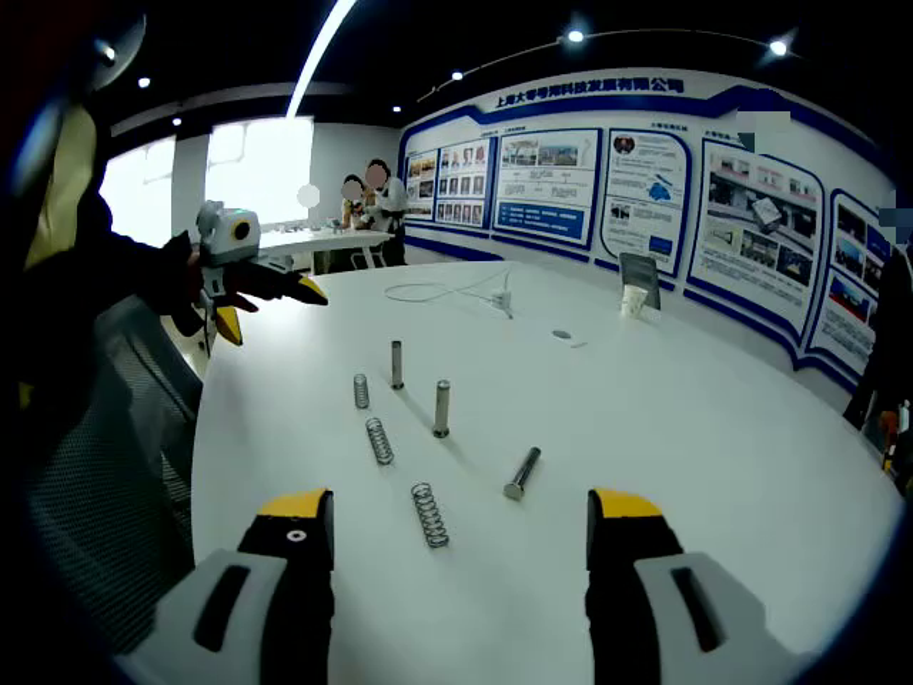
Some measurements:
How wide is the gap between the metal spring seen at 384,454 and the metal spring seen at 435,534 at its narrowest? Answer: Approx. 3.6 centimetres.
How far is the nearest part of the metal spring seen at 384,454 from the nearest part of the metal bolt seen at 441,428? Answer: Approx. 4.6 centimetres.
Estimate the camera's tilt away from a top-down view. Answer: Approx. 65°.
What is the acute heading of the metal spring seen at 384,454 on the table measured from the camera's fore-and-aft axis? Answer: Approx. 29°.
